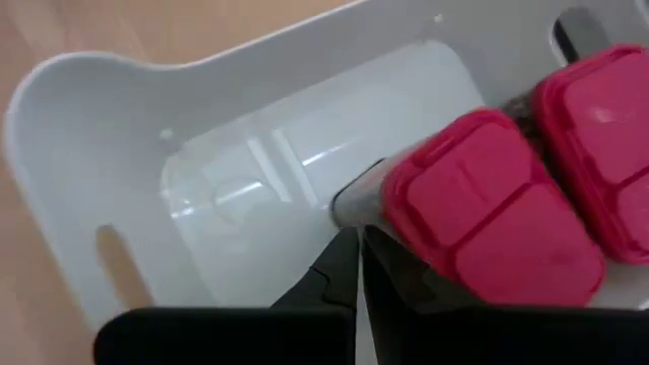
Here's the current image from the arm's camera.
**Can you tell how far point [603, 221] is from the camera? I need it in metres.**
0.099 m

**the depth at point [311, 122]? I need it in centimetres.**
17.3 cm

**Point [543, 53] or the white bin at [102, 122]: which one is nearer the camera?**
The white bin at [102, 122]

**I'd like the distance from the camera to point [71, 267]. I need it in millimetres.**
76 mm

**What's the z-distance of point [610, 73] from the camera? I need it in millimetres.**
103 mm

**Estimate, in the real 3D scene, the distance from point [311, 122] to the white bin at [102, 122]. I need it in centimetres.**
9.5 cm

